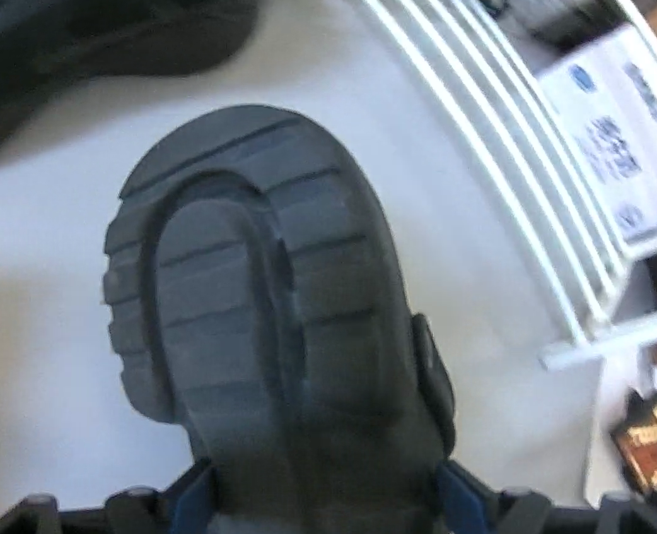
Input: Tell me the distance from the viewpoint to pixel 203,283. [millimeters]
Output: 121 mm
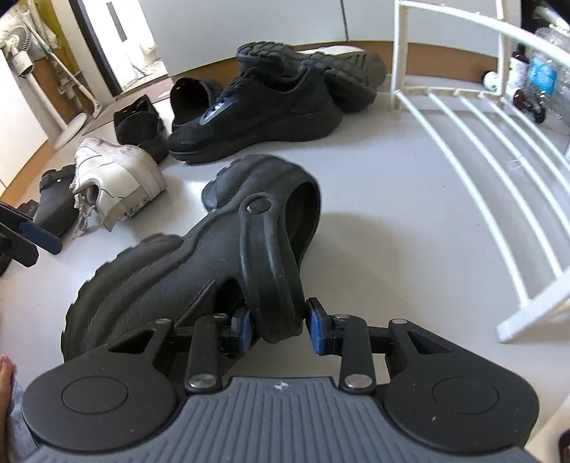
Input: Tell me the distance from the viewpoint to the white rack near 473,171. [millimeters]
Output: 283 mm
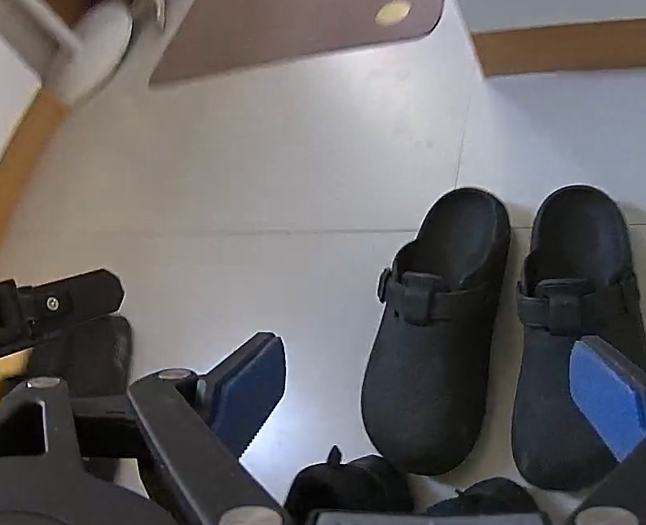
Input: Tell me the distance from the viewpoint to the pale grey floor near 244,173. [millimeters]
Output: 834 mm
